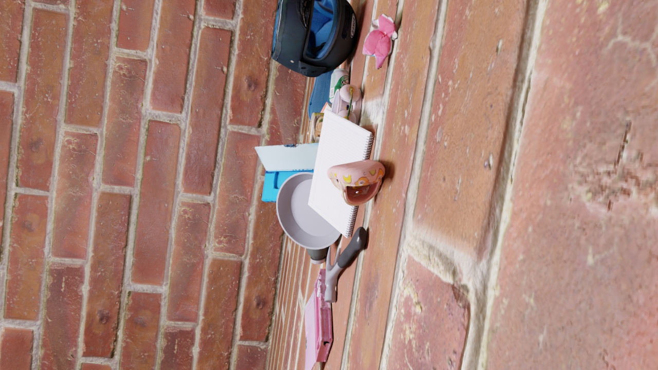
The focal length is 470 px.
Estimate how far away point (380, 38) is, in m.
0.885
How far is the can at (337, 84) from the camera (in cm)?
137.7
